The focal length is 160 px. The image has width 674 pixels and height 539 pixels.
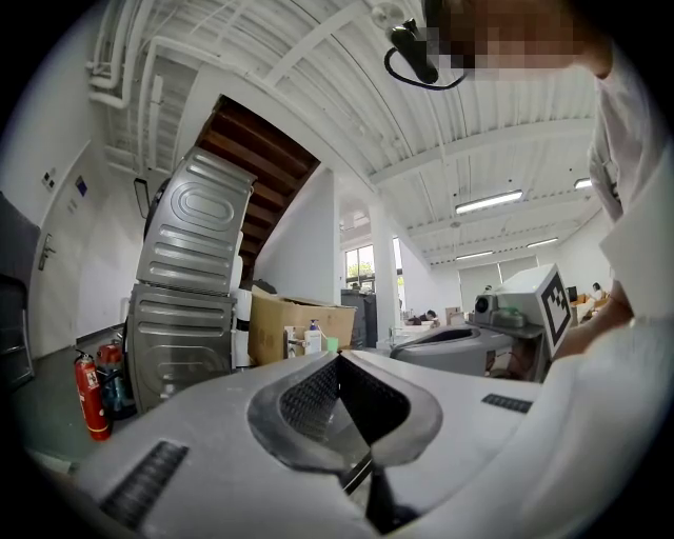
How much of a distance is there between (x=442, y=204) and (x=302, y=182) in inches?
107.12

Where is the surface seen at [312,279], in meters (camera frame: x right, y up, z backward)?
(-0.264, -0.100, -1.590)

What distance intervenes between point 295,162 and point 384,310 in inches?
83.14

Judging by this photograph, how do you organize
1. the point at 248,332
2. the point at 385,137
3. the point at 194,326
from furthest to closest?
1. the point at 385,137
2. the point at 248,332
3. the point at 194,326

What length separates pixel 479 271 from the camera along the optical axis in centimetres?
496.7

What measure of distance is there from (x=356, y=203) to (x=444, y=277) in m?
4.923

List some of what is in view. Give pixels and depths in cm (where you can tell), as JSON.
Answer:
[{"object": "red fire extinguisher", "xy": [91, 396]}, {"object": "white pump bottle", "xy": [313, 339], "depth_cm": 75.2}]

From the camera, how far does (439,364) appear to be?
99 mm

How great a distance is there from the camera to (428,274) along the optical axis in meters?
5.370

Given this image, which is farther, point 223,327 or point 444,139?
point 444,139

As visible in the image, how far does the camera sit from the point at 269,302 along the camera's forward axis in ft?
2.901

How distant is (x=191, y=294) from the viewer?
59.9 cm

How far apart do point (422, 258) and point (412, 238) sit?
4.495ft

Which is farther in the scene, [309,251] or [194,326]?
[309,251]

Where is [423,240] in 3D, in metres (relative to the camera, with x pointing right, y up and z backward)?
(2.462, 0.840, -4.207)

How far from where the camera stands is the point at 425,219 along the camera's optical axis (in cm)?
328.4

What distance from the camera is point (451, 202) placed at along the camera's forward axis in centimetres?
235.7

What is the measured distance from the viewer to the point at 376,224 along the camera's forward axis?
2266 millimetres
